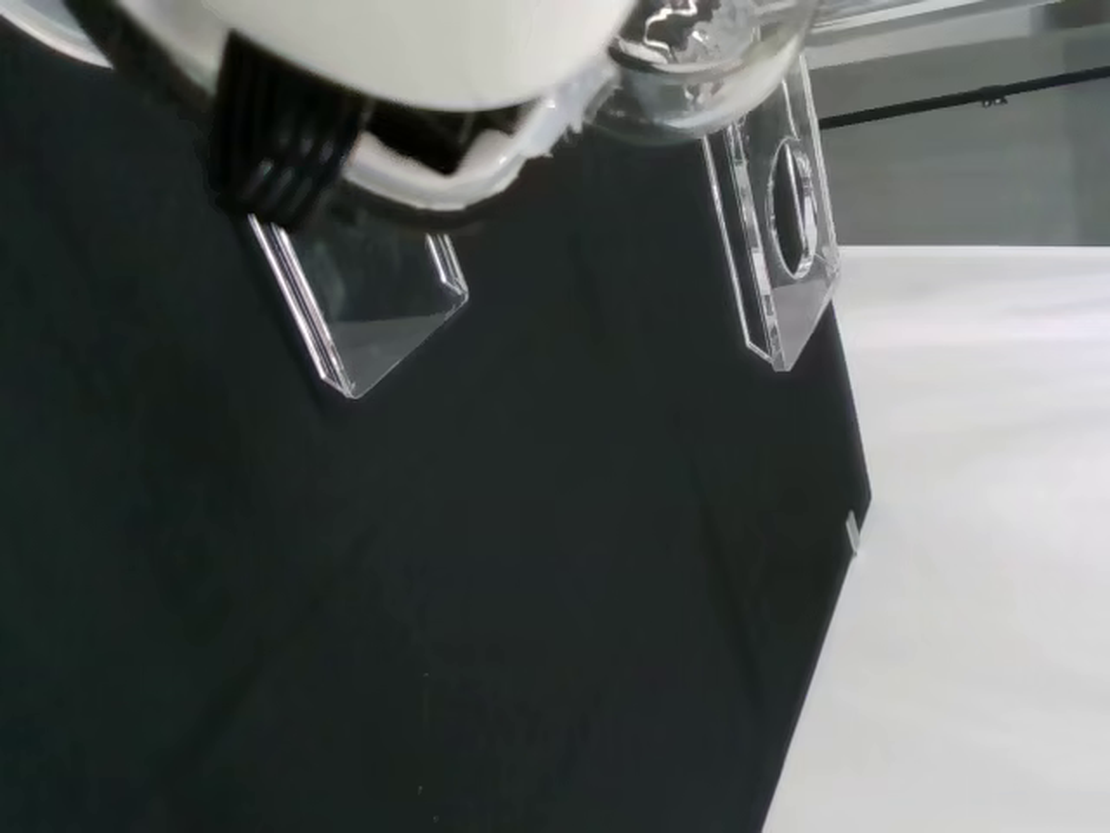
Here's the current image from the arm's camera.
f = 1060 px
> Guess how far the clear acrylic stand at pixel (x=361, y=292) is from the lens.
43.7 cm.
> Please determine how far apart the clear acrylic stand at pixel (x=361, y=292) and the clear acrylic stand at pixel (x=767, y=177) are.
Best guess: 17.9 cm.
